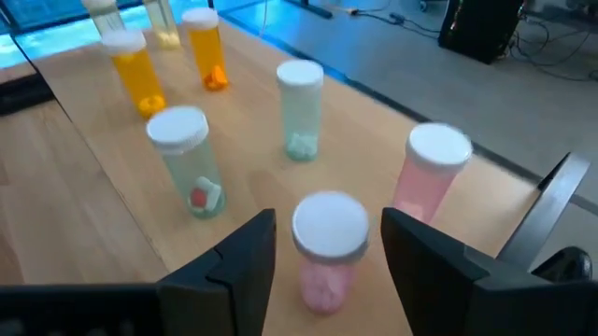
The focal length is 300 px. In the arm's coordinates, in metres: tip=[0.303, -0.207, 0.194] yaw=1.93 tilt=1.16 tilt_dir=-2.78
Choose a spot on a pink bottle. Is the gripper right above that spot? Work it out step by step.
Pink bottle: at (326, 247)
Spot straight below the gripper: (334, 219)
Offset right in the image ≈ -0.003 m
Offset up in the image ≈ -0.015 m
Image right, in the arm's axes = (cos(yaw), sin(yaw)) = (cos(1.93), sin(1.93)) = (-0.352, 0.936)
Image up, in the arm's axes = (-sin(yaw), cos(yaw)) = (-0.936, -0.352)
Move = offset right × image right + offset up × image up = -0.003 × (-0.352, 0.936) + (-0.015) × (-0.936, -0.352) = (0.015, 0.002) m
Goal = tip + move = (0.303, -0.207) + (0.015, 0.002) = (0.318, -0.205) m
Length of the move = √(0.015² + 0.002²) = 0.015 m
Lined up (within 0.02 m)? 0.015 < 0.02, so yes
